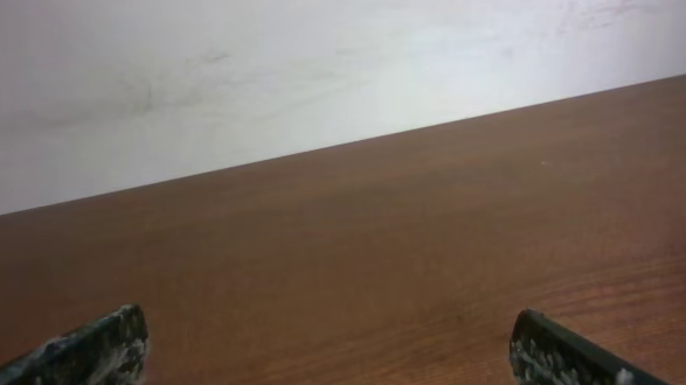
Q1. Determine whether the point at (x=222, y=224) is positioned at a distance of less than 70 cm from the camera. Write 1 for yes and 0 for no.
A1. 1

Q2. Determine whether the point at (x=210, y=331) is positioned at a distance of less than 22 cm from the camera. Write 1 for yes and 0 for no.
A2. 0

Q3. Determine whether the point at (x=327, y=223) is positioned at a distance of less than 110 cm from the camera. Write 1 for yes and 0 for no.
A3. 1

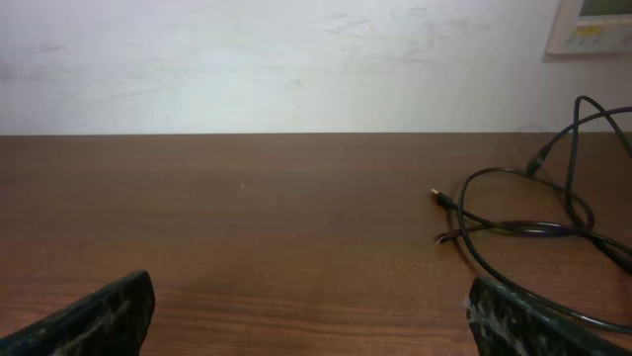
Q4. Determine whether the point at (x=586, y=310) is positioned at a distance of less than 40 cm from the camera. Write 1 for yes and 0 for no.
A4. 1

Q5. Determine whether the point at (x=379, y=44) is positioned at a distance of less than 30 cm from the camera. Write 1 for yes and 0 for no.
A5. 0

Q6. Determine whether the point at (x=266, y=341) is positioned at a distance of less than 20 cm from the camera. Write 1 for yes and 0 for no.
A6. 0

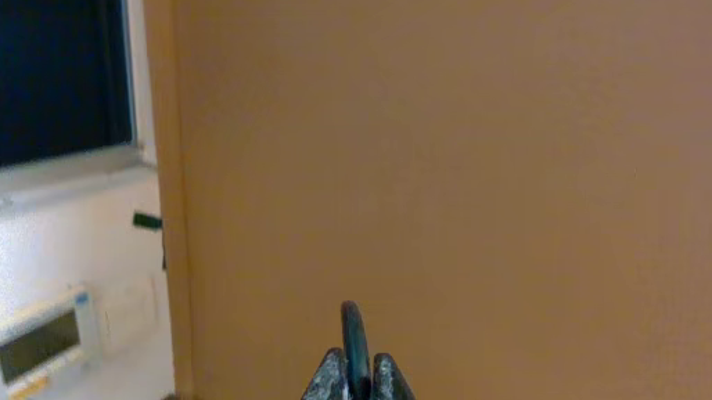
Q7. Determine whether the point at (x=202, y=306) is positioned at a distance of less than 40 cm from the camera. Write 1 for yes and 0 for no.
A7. 0

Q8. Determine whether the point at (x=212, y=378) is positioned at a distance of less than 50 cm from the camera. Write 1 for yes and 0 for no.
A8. 0

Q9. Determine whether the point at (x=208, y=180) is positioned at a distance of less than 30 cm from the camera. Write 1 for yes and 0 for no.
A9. 0

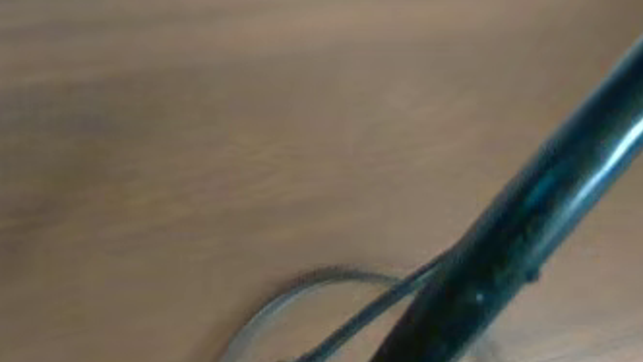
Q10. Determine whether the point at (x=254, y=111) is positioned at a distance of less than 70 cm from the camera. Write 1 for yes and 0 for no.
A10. 1

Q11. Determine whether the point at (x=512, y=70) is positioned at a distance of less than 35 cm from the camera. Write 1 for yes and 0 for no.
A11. 0

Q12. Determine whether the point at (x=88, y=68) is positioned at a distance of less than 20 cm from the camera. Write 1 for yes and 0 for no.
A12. 0

